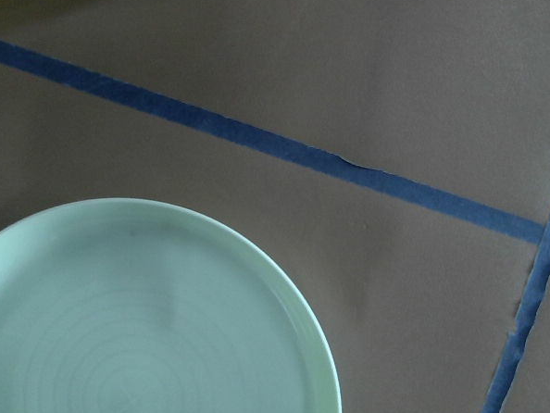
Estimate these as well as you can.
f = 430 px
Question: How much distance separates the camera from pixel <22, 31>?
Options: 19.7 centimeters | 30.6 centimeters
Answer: 19.7 centimeters

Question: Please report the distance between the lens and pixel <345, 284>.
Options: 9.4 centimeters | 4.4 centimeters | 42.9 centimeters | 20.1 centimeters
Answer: 20.1 centimeters

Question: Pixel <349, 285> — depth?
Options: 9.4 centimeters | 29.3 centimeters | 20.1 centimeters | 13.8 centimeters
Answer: 20.1 centimeters

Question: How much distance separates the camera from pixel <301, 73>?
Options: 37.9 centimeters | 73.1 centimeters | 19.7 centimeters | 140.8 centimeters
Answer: 19.7 centimeters

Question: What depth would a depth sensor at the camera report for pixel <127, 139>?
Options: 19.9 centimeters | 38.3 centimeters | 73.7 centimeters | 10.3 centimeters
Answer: 19.9 centimeters

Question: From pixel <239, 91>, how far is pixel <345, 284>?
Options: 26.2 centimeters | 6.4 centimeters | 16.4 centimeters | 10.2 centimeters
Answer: 10.2 centimeters

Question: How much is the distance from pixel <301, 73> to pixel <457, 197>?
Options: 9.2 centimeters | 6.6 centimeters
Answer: 9.2 centimeters

